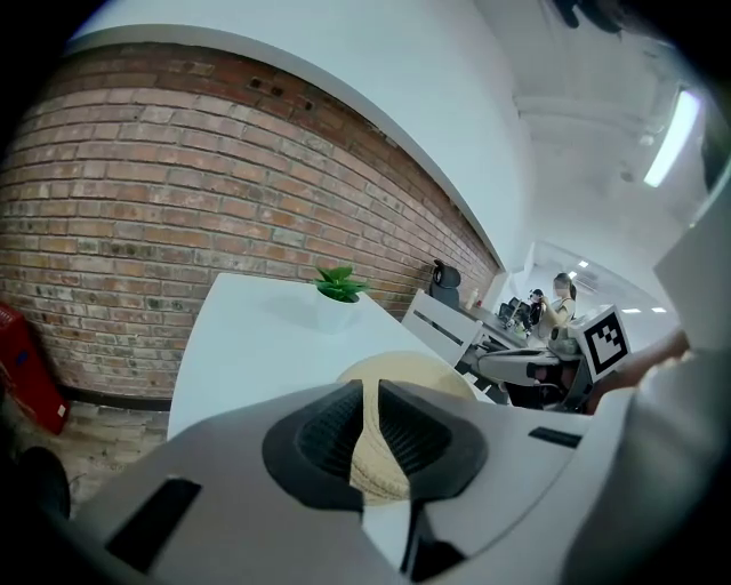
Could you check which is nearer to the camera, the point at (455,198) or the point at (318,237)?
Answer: point at (318,237)
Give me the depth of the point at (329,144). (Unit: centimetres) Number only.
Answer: 49.6
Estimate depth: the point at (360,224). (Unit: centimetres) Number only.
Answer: 72.0
